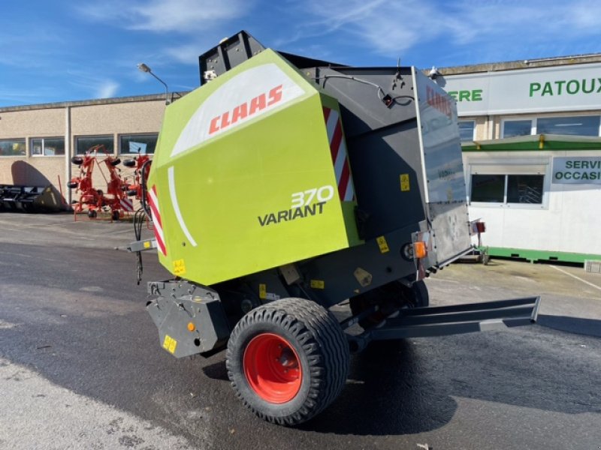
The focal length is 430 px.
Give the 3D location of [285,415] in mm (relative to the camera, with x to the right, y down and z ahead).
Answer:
(-108, 1339, 3055)

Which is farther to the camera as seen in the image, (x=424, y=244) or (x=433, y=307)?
(x=433, y=307)

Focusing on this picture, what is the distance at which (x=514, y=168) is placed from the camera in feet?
34.6

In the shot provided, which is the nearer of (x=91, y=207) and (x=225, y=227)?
(x=225, y=227)

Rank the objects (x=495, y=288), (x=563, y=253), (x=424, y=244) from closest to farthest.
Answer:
(x=424, y=244) → (x=495, y=288) → (x=563, y=253)

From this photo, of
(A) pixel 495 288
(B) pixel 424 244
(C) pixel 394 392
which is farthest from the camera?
(A) pixel 495 288

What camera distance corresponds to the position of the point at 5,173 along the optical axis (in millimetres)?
24031

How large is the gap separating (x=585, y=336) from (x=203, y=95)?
5114 millimetres

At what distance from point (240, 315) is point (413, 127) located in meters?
2.15

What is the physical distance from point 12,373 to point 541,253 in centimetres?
1057

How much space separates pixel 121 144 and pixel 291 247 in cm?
1943

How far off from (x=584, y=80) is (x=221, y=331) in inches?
421

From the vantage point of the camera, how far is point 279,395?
324 cm

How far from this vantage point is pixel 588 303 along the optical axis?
22.7 feet

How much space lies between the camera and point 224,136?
11.0 feet

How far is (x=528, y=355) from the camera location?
454cm

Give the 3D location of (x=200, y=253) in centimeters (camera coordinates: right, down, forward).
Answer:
(-83, 24, 361)

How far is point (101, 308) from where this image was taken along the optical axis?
6070mm

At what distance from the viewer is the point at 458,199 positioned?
3939 mm

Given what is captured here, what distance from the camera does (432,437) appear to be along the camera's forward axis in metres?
3.01

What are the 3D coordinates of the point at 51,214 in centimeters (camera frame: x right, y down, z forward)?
(-1171, -48, 2042)

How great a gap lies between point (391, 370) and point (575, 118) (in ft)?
31.4

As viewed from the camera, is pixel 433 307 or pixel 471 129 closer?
pixel 433 307
